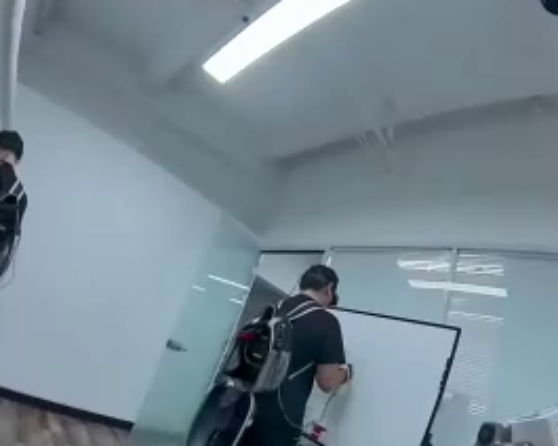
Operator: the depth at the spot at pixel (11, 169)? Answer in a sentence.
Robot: From where the picture was taken, the spot at pixel (11, 169) is about 1.3 m away.
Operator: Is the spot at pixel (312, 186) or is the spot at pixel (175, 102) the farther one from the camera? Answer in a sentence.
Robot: Of the spot at pixel (312, 186) and the spot at pixel (175, 102), the one sitting further away is the spot at pixel (312, 186).
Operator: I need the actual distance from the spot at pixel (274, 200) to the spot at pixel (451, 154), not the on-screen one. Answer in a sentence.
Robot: A string stretched from the spot at pixel (274, 200) to the spot at pixel (451, 154) would measure 1.9 m.
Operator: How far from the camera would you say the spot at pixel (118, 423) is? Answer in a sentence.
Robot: The camera depth at the spot at pixel (118, 423) is 2.3 m.
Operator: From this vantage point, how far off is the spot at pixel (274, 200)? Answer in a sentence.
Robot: The spot at pixel (274, 200) has a depth from the camera of 3.9 m.
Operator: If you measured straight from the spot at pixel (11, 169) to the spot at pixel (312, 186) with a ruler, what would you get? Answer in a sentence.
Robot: Measured point to point, the spot at pixel (11, 169) and the spot at pixel (312, 186) are 3.0 m apart.
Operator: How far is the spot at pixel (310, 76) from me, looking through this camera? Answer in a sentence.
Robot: The distance between the lens and the spot at pixel (310, 76) is 2.9 m.
